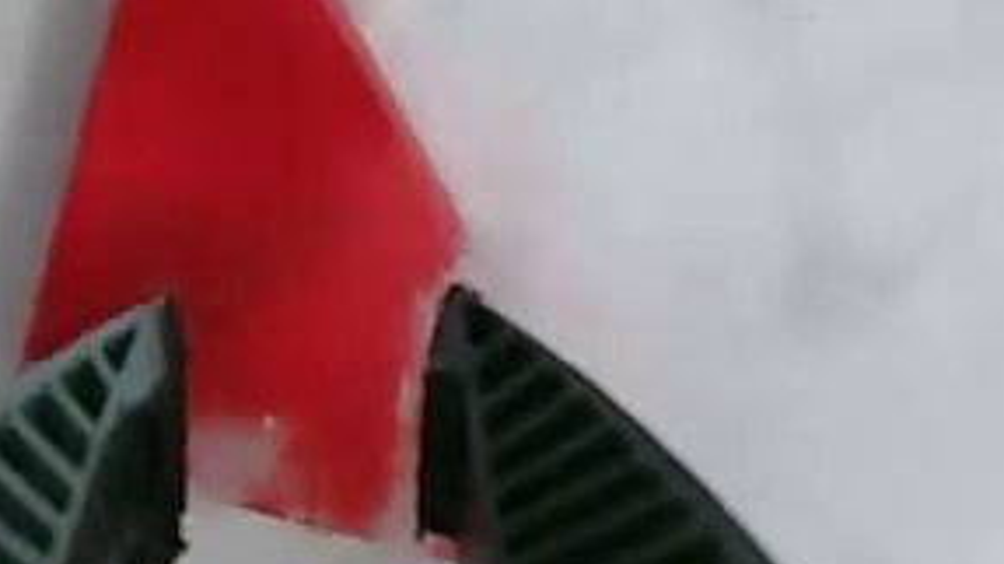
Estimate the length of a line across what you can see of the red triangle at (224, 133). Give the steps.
Physical span ≈ 3.4 cm
Endpoints: (85, 100), (446, 186)
Apparent span = √((446 − 85)² + (186 − 100)²) = 371 px
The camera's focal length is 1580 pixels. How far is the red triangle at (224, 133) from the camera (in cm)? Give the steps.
Distance = focal length × physical span / apparent span = 1580 × 3.4 / 371 = 14.5 cm
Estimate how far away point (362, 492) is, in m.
0.15
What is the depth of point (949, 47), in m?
0.14
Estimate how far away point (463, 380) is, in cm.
11.6
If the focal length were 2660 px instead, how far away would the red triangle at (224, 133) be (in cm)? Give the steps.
Distance = focal length × physical span / apparent span = 2660 × 3.4 / 371 = 24.4 cm
